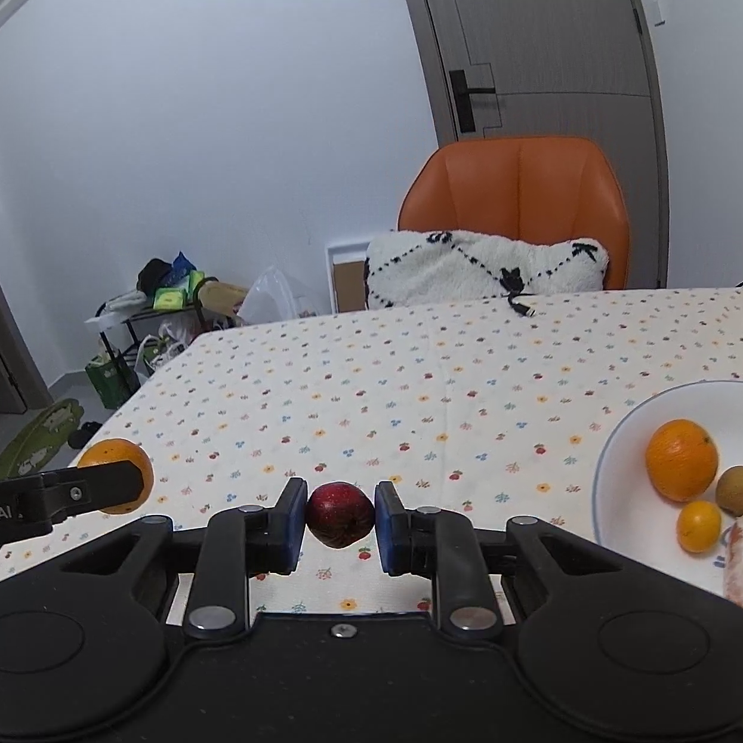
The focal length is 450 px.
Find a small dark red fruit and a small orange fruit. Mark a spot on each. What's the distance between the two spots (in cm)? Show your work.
Small dark red fruit: pixel (339, 514), depth ≈ 12.0 cm
Small orange fruit: pixel (699, 526), depth ≈ 14.6 cm
Difference across the image ≈ 16.4 cm
Depth difference = 14.6 − 12.0 = 2.6 cm
Total distance = √(difference across the image² + depth difference²) = √(16.4² + 2.6²) = 16.6 cm
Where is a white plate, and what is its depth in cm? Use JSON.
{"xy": [630, 431], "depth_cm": 19.9}
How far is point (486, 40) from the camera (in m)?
1.147
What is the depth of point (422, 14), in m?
1.140
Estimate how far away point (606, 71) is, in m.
1.087
